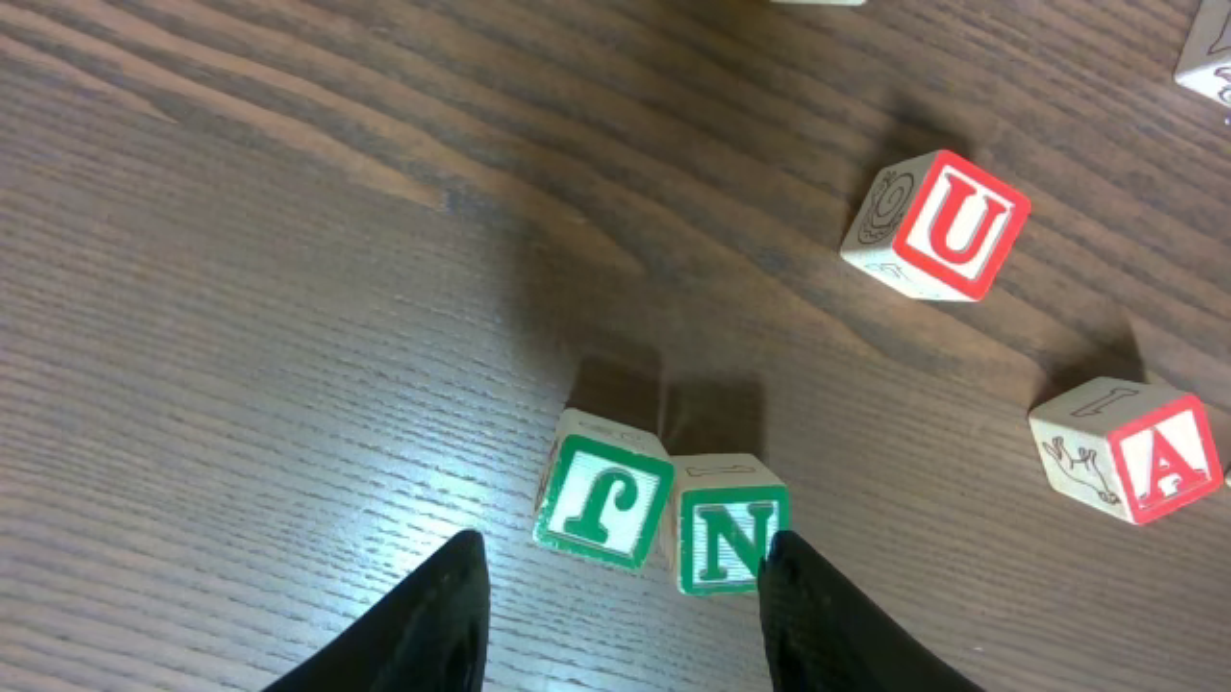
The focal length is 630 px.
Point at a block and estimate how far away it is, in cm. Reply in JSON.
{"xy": [943, 218], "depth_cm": 16.0}
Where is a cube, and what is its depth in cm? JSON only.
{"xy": [604, 487], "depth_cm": 15.7}
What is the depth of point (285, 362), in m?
0.175
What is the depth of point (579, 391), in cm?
18.5
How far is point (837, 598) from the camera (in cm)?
7.2
